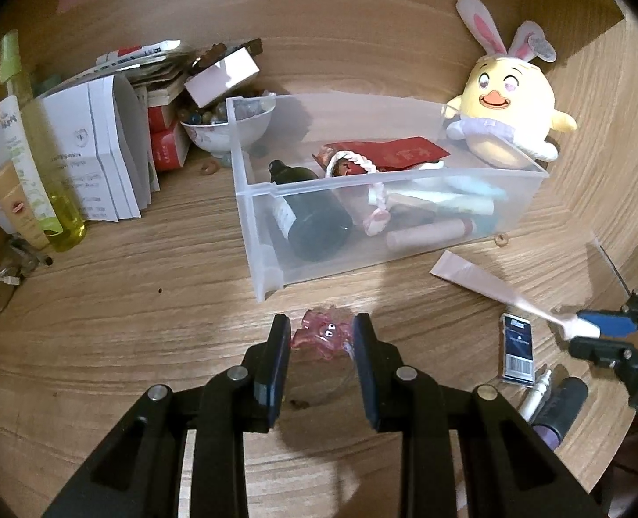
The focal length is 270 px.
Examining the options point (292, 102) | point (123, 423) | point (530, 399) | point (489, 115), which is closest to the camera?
point (123, 423)

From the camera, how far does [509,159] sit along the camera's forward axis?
20.6 cm

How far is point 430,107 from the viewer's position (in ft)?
0.850

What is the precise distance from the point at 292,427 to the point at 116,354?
4.49 inches

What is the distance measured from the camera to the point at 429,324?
153 mm

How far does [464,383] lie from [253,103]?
26.7cm

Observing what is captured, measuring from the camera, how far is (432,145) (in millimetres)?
254

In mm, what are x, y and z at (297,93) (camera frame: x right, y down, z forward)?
(-29, -218, 306)

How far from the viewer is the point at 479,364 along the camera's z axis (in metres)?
0.134

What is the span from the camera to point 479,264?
19.0 cm

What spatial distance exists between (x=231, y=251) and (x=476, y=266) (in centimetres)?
18.4

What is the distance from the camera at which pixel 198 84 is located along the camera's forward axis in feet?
0.672

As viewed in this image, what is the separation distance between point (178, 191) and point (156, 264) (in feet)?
0.307

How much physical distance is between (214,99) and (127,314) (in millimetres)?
210

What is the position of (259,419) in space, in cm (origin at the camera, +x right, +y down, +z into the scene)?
(-1.7, 4.6, 6.6)

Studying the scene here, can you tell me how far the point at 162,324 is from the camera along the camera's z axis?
141 mm

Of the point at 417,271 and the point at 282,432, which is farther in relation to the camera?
the point at 417,271

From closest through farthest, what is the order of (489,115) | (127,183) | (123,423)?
(123,423)
(127,183)
(489,115)

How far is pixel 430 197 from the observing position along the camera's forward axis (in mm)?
143

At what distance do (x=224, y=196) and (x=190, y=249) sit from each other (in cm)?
6.6

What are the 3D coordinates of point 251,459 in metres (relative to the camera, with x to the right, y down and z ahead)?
(-0.032, 0.094, 0.098)

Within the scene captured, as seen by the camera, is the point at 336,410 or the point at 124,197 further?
the point at 124,197

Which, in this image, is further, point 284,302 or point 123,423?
point 284,302
